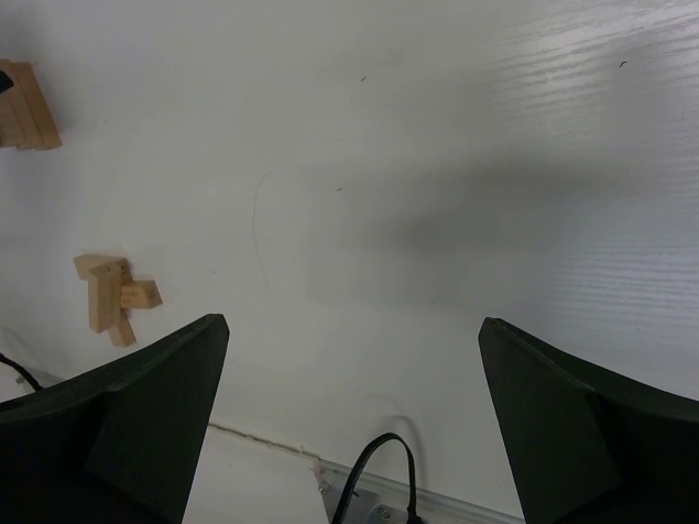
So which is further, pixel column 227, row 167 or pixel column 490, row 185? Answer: That's pixel column 227, row 167.
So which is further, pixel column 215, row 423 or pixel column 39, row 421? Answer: That's pixel column 215, row 423.
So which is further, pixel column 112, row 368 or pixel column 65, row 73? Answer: That's pixel column 65, row 73.
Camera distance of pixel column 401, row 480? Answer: Looks like 336 mm.
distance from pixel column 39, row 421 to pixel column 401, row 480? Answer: approx 322 mm
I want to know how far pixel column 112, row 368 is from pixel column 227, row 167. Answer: Roughly 240 mm.
